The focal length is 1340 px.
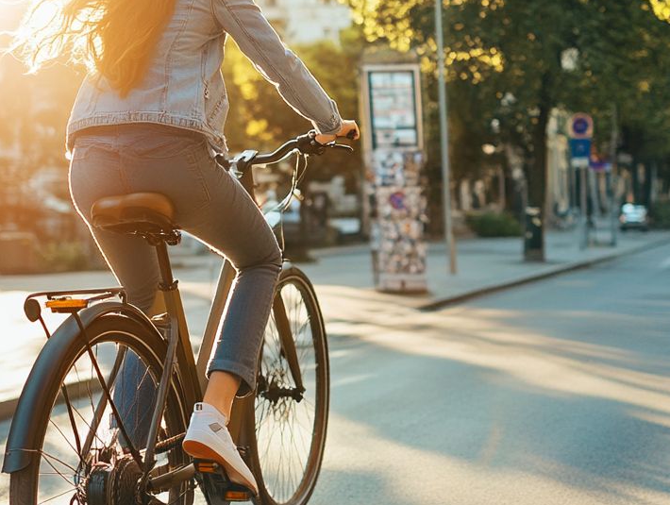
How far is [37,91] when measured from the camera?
111 ft

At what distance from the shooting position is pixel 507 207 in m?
75.1

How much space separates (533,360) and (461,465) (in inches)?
197

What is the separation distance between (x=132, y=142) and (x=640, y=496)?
316cm

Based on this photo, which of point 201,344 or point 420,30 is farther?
point 420,30

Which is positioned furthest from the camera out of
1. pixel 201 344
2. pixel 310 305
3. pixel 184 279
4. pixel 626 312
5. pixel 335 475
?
pixel 184 279

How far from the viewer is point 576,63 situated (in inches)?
1106

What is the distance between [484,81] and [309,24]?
50.2 metres

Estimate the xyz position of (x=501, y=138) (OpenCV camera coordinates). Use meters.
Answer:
(4.79, -3.28, 38.36)

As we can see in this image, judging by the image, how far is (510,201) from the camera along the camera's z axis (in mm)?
75891

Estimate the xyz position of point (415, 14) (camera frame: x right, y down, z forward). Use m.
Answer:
(1.71, -5.04, 28.24)

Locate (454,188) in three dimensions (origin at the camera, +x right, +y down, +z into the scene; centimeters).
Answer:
(507, -273, 5671)

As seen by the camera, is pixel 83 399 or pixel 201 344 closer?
pixel 83 399

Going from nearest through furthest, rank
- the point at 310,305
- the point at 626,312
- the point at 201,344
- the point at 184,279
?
the point at 201,344
the point at 310,305
the point at 626,312
the point at 184,279

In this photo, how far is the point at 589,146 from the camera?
31339mm

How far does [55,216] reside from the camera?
118 ft

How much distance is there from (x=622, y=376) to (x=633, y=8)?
18.4m

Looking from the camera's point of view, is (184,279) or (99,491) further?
(184,279)

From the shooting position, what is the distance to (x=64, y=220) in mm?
35321

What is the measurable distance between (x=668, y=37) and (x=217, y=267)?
35.3 ft

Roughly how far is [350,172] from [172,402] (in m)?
46.0

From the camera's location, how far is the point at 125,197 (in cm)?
375

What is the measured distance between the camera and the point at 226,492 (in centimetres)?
408
